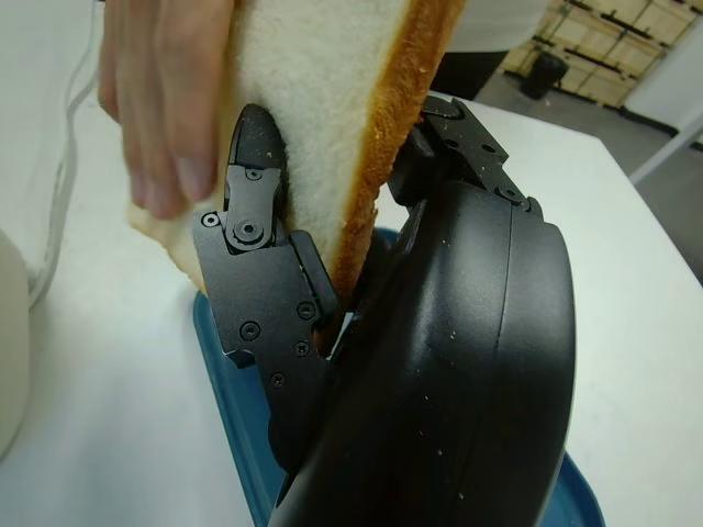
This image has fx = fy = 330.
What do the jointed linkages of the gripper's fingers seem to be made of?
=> Black-coated metal
What's the z-distance of the toast at (319,122) from the camera in cm? Number only.
=> 8.9
Looking from the camera, how much further away is the surface at (90,107) than the surface at (278,122) in cm? Number only.
=> 16.6
How far is the surface at (54,141) from where the picture was taken in cm? Number only.
=> 23.4
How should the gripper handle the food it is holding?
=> Gently, without squeezing hard
Distance from the toast at (319,122) to the surface at (300,171) in cm? Number only.
=> 1.4
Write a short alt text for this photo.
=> A black robotic gripper and a human hand hold a slice of bread above a blue tray on a white table.
